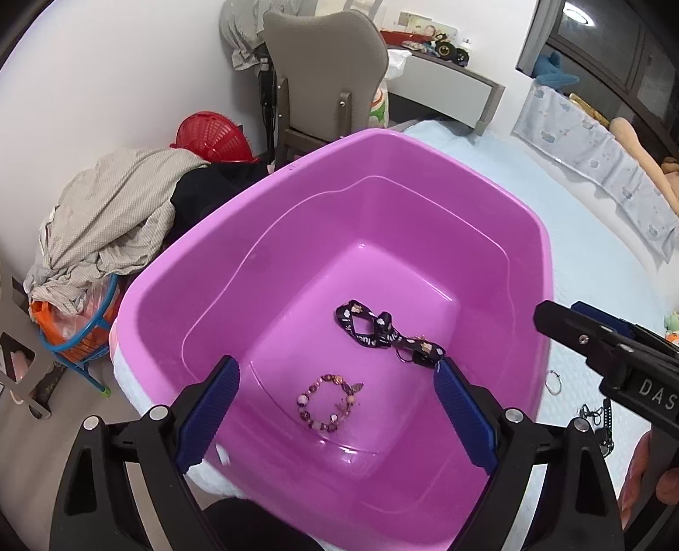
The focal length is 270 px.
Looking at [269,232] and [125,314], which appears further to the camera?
[269,232]

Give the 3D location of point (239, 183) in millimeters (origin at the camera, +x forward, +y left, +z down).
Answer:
(737, 299, -280)

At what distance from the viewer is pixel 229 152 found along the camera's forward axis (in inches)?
31.82

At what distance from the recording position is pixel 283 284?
11.63 inches

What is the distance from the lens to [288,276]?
297 millimetres

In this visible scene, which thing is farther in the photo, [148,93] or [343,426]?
[148,93]

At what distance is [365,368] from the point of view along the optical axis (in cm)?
30.7

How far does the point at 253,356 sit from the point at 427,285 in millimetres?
270

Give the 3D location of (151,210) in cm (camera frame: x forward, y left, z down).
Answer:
(60.4, 52.8, -18.8)

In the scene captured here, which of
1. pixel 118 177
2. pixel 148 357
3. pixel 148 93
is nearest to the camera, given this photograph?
pixel 148 357

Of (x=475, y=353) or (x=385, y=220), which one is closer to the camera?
(x=475, y=353)

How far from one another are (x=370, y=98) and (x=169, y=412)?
827mm

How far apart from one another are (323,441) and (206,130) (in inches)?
38.60

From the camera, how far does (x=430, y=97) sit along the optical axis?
0.770 meters

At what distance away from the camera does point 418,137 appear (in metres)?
0.728

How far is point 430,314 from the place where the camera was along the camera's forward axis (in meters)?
0.368

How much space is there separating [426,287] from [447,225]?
4.16 inches

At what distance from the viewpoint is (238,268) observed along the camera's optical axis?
0.689 ft

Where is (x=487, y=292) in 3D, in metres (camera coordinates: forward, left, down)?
(0.313, -0.195, 0.020)

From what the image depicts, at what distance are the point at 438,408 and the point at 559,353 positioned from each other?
0.329 metres

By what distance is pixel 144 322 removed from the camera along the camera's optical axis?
12.5 centimetres

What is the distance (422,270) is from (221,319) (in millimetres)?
298

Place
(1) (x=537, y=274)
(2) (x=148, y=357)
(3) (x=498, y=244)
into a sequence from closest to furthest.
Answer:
(2) (x=148, y=357)
(1) (x=537, y=274)
(3) (x=498, y=244)
